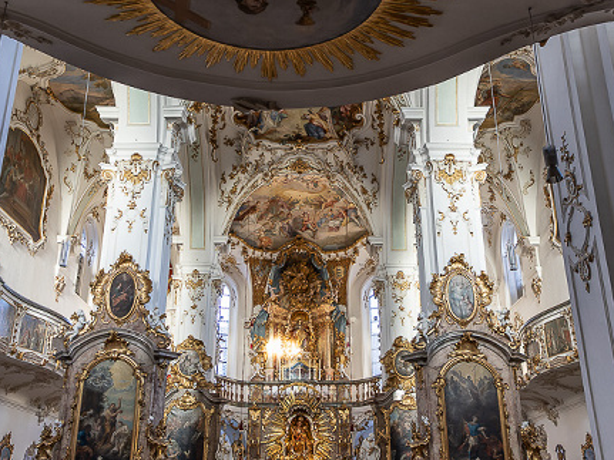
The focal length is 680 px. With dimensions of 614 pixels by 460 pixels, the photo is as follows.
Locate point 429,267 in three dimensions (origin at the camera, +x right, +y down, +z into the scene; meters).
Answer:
(2.47, 0.74, 13.72)

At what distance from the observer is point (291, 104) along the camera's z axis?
22.0 feet

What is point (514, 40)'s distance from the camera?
5.65 meters

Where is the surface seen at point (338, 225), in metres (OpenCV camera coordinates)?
(1.23, -0.17, 26.79)

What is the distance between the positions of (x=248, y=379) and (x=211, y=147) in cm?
934

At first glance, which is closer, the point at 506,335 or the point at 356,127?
the point at 506,335

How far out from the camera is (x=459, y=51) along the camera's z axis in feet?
19.1

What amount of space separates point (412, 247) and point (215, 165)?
6.70 metres

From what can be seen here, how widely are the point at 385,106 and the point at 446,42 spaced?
1354 centimetres

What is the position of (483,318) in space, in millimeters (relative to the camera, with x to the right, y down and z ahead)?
(3212, 1605, 12409)

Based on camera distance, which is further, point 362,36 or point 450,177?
point 450,177

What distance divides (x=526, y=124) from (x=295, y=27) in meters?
13.5

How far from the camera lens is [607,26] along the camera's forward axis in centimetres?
615

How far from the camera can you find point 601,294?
5.66 metres

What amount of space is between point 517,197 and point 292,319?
11.2 m

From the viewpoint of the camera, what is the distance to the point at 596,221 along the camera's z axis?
18.9ft

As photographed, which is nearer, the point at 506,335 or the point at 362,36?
the point at 362,36

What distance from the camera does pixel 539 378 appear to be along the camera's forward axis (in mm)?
15520

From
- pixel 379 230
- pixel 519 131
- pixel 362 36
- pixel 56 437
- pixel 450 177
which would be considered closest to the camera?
pixel 362 36

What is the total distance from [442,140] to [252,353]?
46.6 feet

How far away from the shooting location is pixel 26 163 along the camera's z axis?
17.1 metres

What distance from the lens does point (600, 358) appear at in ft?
18.5

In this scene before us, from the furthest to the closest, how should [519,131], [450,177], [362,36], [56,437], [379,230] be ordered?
[379,230] > [519,131] > [450,177] > [56,437] > [362,36]
